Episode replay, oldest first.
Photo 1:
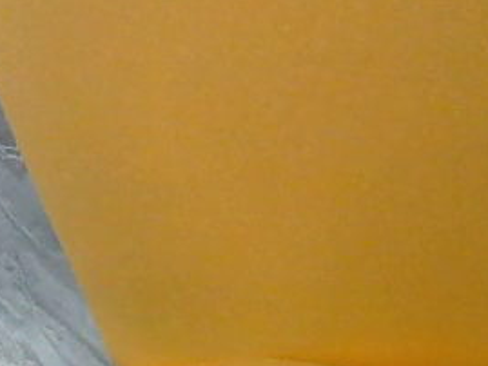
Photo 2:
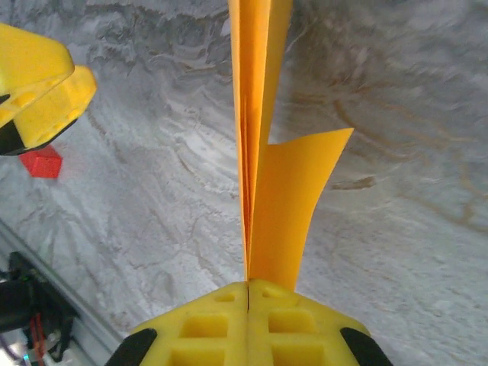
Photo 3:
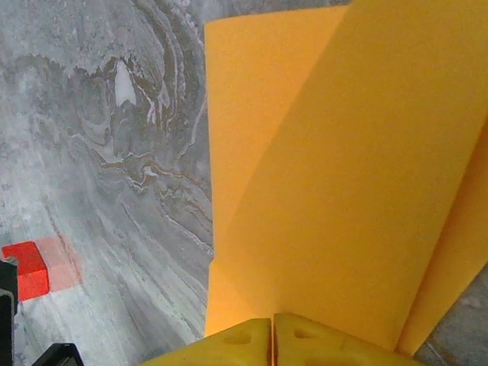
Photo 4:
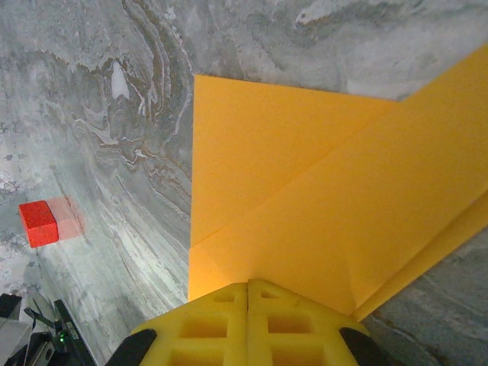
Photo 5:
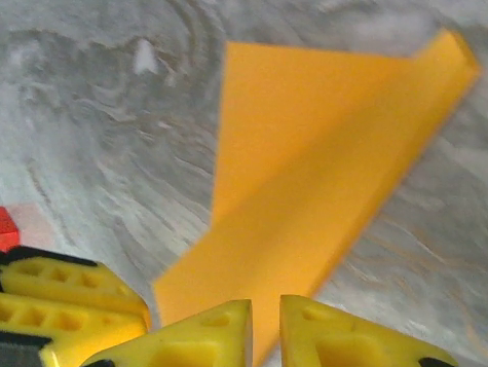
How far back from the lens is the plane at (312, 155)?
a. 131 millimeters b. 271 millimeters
a.
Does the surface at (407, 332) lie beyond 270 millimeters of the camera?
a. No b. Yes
a.
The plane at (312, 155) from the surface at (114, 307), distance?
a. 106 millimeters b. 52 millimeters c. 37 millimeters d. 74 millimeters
a.
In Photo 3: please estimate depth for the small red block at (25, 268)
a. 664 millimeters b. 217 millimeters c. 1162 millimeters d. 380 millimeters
d.
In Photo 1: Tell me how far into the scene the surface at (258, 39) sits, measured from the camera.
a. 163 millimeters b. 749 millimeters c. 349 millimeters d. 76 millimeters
d.
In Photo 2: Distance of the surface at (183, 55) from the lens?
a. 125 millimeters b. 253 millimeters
b.
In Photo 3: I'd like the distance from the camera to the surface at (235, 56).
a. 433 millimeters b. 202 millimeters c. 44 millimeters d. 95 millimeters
d.
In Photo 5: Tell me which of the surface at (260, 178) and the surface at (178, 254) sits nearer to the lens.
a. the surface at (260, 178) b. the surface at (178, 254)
a.
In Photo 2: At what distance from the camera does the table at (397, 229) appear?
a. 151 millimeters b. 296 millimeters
a.
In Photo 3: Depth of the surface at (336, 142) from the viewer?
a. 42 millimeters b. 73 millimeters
b.
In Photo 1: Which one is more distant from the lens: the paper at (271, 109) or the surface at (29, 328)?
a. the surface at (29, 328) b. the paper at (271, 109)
a.
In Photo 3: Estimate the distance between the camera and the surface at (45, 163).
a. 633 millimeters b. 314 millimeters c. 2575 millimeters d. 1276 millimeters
b.
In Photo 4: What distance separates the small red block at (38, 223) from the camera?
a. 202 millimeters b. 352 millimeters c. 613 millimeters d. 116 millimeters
b.
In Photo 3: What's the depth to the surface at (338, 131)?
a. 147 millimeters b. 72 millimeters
b.
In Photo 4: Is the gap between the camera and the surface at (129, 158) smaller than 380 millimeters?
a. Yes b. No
a.
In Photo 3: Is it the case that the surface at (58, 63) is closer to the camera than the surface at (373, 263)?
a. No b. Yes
a.
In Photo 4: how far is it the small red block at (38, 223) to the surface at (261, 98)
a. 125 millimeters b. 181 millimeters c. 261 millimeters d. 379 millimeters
d.
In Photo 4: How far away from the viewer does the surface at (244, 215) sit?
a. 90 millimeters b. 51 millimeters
a.
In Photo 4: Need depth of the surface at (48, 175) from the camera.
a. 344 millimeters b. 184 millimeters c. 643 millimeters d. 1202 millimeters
a.
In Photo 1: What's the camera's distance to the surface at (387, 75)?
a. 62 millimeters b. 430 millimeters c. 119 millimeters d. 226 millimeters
a.
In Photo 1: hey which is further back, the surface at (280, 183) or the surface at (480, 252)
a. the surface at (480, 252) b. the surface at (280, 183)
b.
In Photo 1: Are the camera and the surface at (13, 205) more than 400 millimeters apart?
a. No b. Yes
a.
